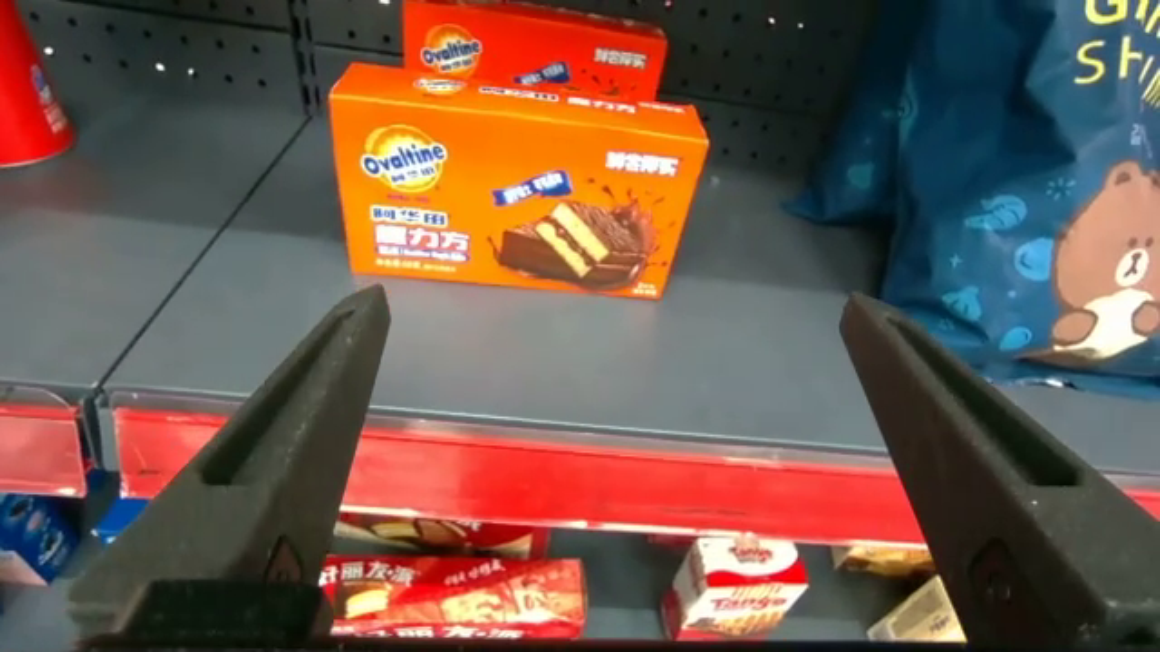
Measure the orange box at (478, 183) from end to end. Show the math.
Actual span ≈ 17.4 cm
Endpoints: (336, 165), (688, 211)
Apparent span = sqrt((688 - 336)^2 + (211 - 165)^2) = 355 px
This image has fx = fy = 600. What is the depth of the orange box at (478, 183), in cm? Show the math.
Depth = focal length * actual span / apparent span = 600 * 17.4 / 355 = 29.4 cm
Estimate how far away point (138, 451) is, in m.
0.251
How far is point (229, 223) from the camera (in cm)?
34.2
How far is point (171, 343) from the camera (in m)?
0.272
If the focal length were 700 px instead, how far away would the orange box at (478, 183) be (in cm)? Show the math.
Depth = focal length * actual span / apparent span = 700 * 17.4 / 355 = 34.3 cm
